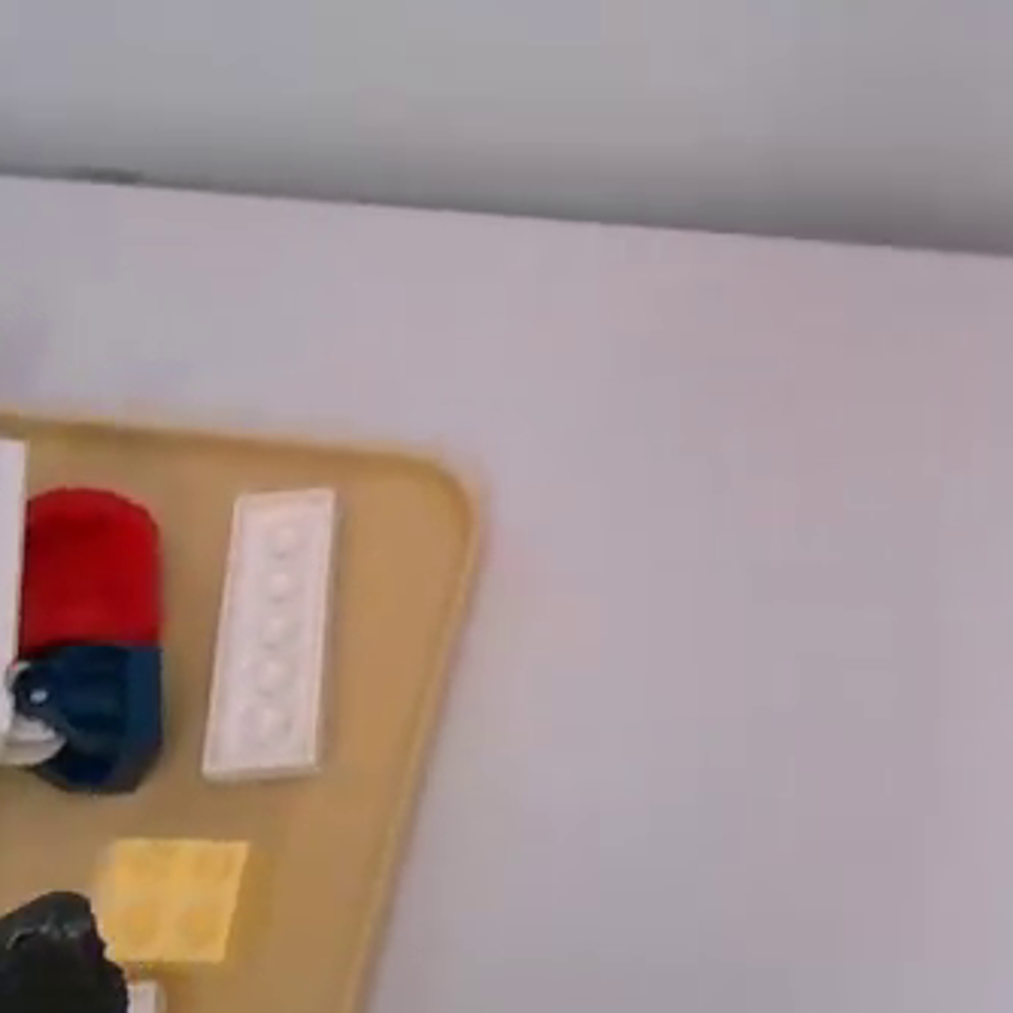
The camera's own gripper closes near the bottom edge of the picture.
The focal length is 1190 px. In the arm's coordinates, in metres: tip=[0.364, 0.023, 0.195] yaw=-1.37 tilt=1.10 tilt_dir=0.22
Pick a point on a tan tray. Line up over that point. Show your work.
Tan tray: at (371, 741)
Spot straight below the gripper: below the picture
Offset right in the picture ≈ -0.099 m
Offset up in the picture ≈ 0.132 m
Picture right, in the arm's axes = (cos(yaw), sin(yaw)) = (cos(-1.37), sin(-1.37)) = (0.199, -0.980)
Picture up, in the arm's axes = (-sin(yaw), cos(yaw)) = (0.980, 0.199)
Move = offset right × picture right + offset up × picture up = -0.099 × (0.199, -0.980) + 0.132 × (0.980, 0.199) = (0.110, 0.123) m
New position = tip + move = (0.364, 0.023) + (0.110, 0.123) = (0.474, 0.146) m
Length of the move = √(0.110² + 0.123²) = 0.165 m
Lined up to begin with (within 0.02 m)? 0.165 ≥ 0.02, so no
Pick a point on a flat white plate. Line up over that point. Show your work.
Flat white plate: at (271, 638)
Spot straight below the gripper: below the picture
Offset right in the picture ≈ -0.131 m
Offset up in the picture ≈ 0.162 m
Picture right, in the arm's axes = (cos(yaw), sin(yaw)) = (cos(-1.37), sin(-1.37)) = (0.199, -0.980)
Picture up, in the arm's axes = (-sin(yaw), cos(yaw)) = (0.980, 0.199)
Move = offset right × picture right + offset up × picture up = -0.131 × (0.199, -0.980) + 0.162 × (0.980, 0.199) = (0.133, 0.161) m
New position = tip + move = (0.364, 0.023) + (0.133, 0.161) = (0.497, 0.184) m
Length of the move = √(0.133² + 0.161²) = 0.209 m
Lined up to begin with (within 0.02 m)? 0.209 ≥ 0.02, so no
